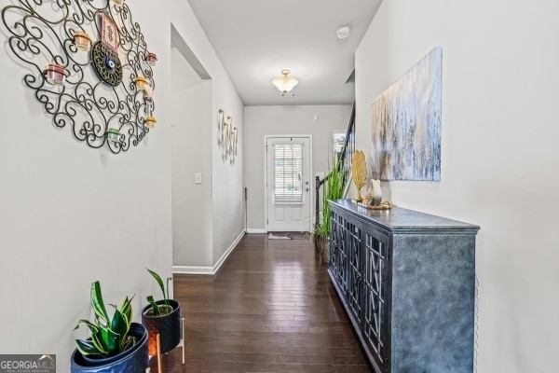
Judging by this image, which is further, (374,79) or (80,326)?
(374,79)

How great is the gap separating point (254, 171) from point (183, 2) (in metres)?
3.73

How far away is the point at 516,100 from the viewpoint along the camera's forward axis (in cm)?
107

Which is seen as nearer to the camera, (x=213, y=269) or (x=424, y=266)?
(x=424, y=266)

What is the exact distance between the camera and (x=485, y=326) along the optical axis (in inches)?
48.7

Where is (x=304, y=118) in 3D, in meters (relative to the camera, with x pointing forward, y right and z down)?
(5.75, 0.52, -1.43)

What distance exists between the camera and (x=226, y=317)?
2.23m

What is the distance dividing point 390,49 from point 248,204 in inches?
165

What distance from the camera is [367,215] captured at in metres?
1.72

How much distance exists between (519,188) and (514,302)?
46cm

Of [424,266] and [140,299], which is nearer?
[424,266]

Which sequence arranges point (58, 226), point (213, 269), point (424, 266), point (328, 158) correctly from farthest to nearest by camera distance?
1. point (328, 158)
2. point (213, 269)
3. point (424, 266)
4. point (58, 226)

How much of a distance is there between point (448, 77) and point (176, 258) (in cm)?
321

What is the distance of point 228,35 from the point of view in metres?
2.99

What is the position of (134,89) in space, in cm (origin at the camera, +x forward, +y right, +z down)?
(156, -83, -55)

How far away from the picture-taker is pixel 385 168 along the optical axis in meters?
2.37

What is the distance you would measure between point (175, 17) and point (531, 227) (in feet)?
8.46

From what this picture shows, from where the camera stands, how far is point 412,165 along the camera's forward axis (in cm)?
188

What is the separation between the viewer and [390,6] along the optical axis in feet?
7.34

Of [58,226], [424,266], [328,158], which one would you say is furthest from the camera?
[328,158]

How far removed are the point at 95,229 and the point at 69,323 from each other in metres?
0.38

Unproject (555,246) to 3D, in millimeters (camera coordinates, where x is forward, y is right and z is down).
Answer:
(931, 947, 206)

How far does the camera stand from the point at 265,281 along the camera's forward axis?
9.86ft
